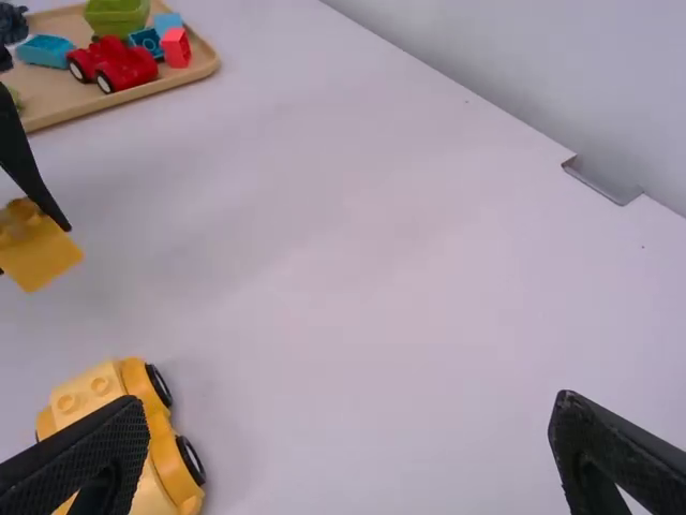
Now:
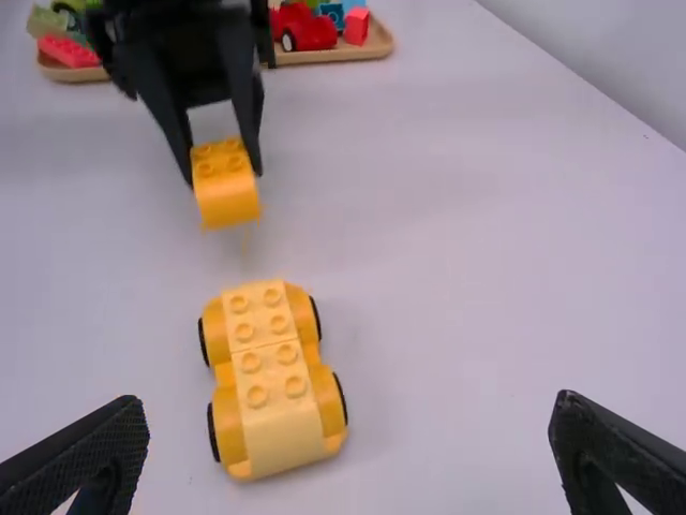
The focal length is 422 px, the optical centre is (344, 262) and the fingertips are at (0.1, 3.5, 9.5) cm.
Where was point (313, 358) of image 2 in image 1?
[159, 429]
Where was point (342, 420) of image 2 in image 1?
[193, 483]
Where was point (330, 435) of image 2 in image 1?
[182, 501]
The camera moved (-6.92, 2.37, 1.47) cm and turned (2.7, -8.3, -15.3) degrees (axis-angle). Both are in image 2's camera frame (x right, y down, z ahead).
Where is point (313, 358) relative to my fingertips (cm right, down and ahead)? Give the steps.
Match in image 1: (159, 429)
Lens distortion: small
Corrected for the turn = (159, 429) rotated by (-2.7, 8.3, 15.3) degrees = (187, 397)
Shift in x = 187 − 313 = -126 px
Pixels from centre = 187 − 344 = -157 px
Depth = (focal length × move right − pixels from centre × move ahead) / shift = (422 × (-6.92) − (-157) × 1.47) / (-126) = (-2920.24 − (-230.79)) / (-126) = -2689.45 / (-126) = 21.3 cm
Right of the camera = (x − centre x) × depth / focal length = (313 − 344) × 21.3 / 422 = -1.6 cm
Down from the camera = (y − centre y) × depth / focal length = (358 − 262) × 21.3 / 422 = 4.8 cm
From the fingertips = (right, down, depth) − fingertips = (-1.6, 4.8, 21.3) − (0.1, 3.5, 9.5) = (-1.7, 1.3, 11.8) cm
Would closing now pinch that exact spot? no
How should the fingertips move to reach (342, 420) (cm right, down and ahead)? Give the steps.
Match in image 1: (193, 483)
Lens distortion: small
Corrected for the turn = (193, 483) rotated by (-2.7, 8.3, 15.3) degrees = (203, 458)
Shift in x = 203 − 342 = -139 px
Pixels from centre = 203 − 344 = -141 px
Depth = (focal length × move right − pixels from centre × move ahead) / shift = (422 × (-6.92) − (-141) × 1.47) / (-139) = (-2920.24 − (-207.27)) / (-139) = -2712.97 / (-139) = 19.5 cm
Right of the camera = (x − centre x) × depth / focal length = (342 − 344) × 19.5 / 422 = -0.1 cm
Down from the camera = (y − centre y) × depth / focal length = (420 − 262) × 19.5 / 422 = 7.3 cm
From the fingertips = (right, down, depth) − fingertips = (-0.1, 7.3, 19.5) − (0.1, 3.5, 9.5) = (-0.2, 3.8, 10.0) cm
Would closing now pinch that exact spot? no
